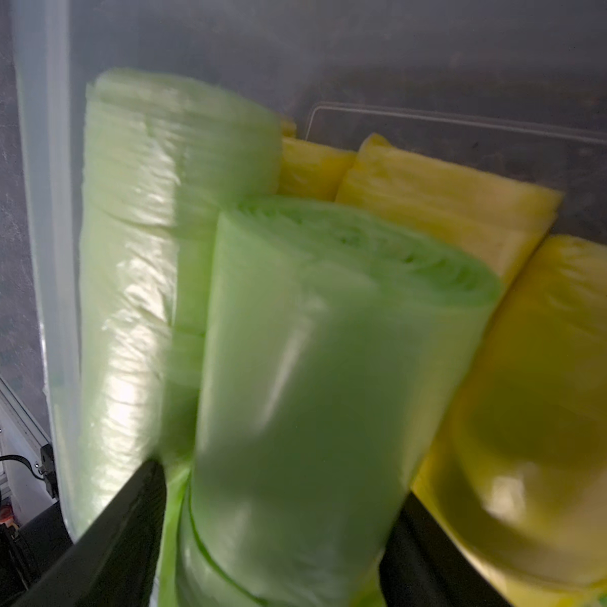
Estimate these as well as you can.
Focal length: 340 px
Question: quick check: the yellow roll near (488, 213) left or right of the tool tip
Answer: Right

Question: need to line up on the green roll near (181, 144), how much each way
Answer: 1.6 cm to the left, 8.2 cm up

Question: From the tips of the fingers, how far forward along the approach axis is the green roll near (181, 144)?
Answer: 0.9 cm

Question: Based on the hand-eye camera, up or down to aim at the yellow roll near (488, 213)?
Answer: Up

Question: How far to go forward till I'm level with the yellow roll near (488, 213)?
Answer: 1.2 cm

